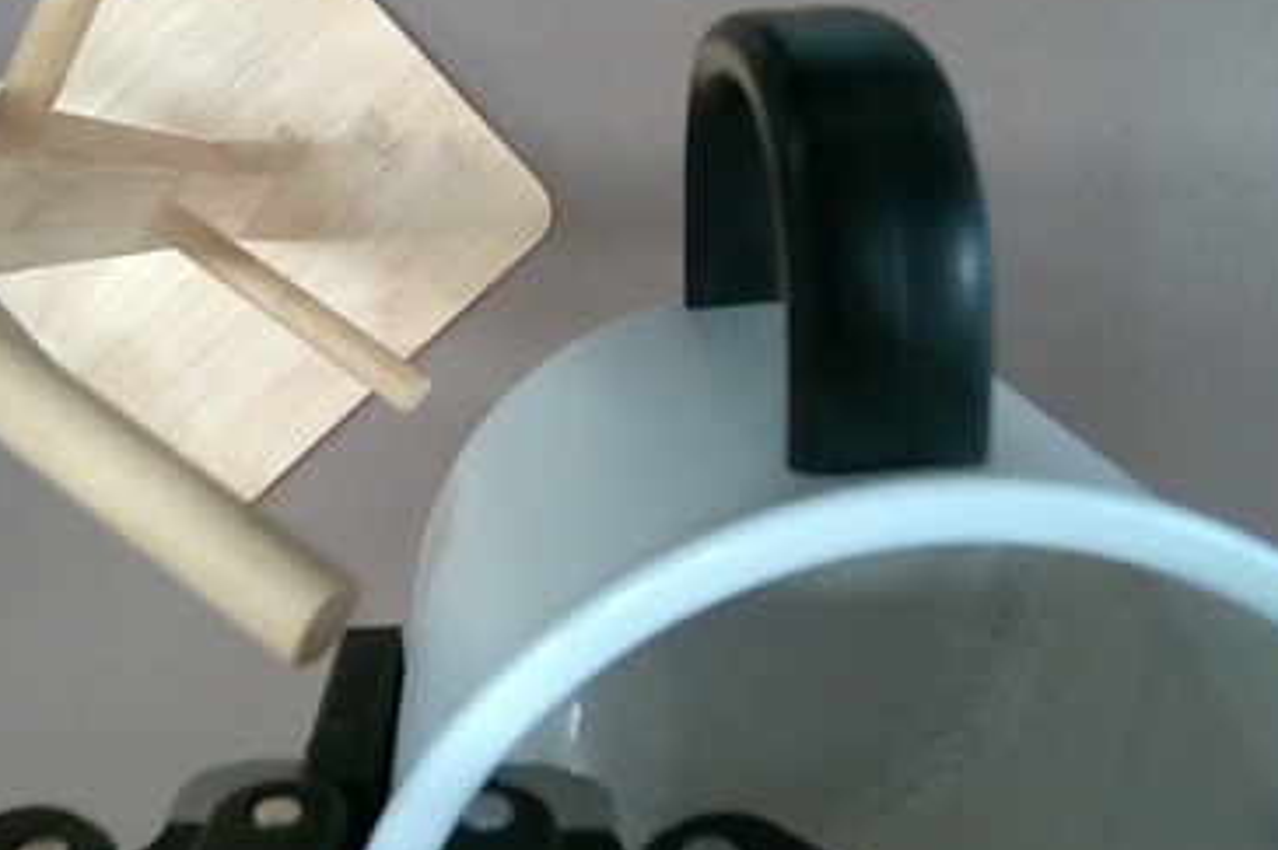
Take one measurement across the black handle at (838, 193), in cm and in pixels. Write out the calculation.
True size ≈ 4.0 cm
Endpoints: (838, 8), (838, 477)
Apparent size = 477 − 8 = 469 px
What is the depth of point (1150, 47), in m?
0.46
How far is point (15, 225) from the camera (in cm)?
22.7
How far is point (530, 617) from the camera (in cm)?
10.7
